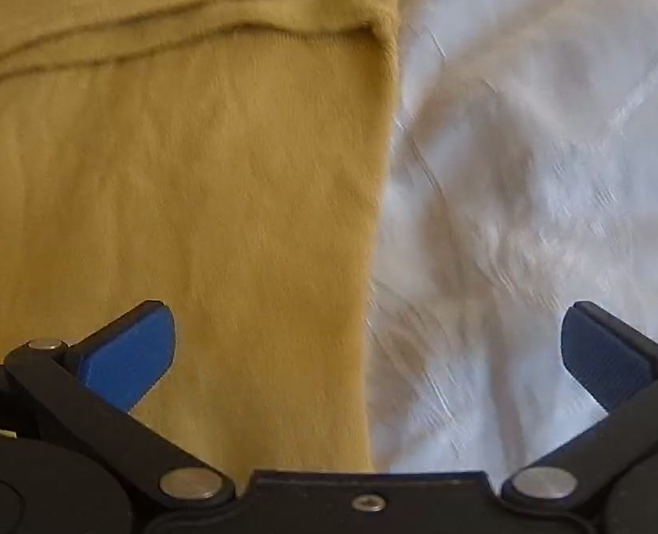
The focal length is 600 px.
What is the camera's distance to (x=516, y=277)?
167 mm

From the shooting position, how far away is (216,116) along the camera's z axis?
203mm

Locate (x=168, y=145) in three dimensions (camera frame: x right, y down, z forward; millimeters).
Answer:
(-57, -42, 203)

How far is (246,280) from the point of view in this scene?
0.181m

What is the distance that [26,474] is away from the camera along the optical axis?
2.31 inches

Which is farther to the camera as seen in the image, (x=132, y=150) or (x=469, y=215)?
(x=132, y=150)

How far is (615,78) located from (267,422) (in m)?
0.152

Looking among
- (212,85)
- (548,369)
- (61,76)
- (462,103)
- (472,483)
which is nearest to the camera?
(472,483)

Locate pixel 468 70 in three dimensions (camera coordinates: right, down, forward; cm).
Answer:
(4.7, -6.6, 19.1)

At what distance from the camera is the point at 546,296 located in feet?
0.534

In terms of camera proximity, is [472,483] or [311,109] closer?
[472,483]

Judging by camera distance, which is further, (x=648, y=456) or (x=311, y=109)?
(x=311, y=109)

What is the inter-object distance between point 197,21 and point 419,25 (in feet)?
0.289

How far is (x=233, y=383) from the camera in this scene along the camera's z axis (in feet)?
0.562

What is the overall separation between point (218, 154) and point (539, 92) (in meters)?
0.109

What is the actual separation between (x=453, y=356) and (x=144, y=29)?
0.178 meters

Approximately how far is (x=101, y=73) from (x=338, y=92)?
0.107m

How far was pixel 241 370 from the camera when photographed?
0.172 metres

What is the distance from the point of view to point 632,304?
0.156 meters

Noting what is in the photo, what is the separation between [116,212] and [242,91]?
0.204ft

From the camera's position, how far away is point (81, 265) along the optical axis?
197 millimetres

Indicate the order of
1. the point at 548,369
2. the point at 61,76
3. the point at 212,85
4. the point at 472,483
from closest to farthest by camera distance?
the point at 472,483
the point at 548,369
the point at 212,85
the point at 61,76

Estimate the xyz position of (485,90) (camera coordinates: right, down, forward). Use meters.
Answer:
(0.052, -0.058, 0.186)
